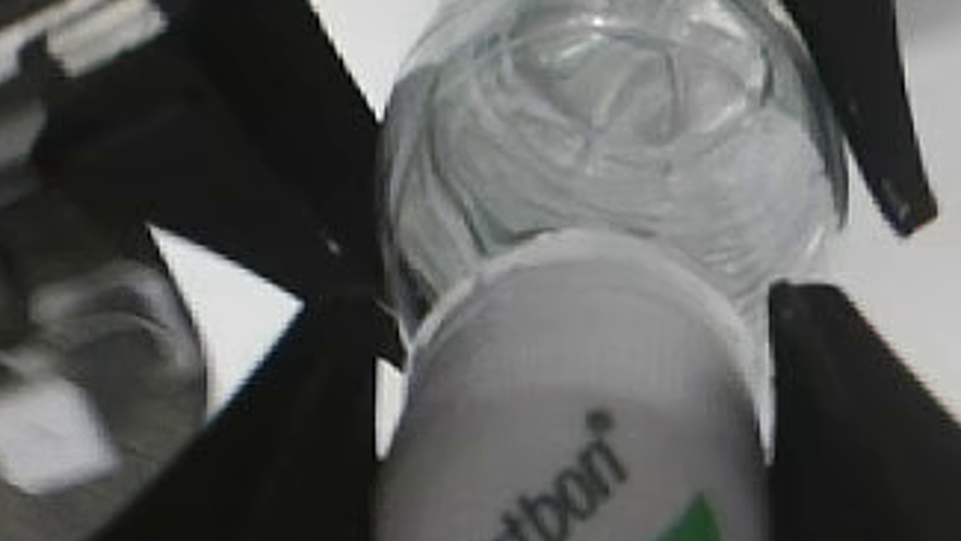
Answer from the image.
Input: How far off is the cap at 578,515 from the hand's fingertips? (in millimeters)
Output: 17
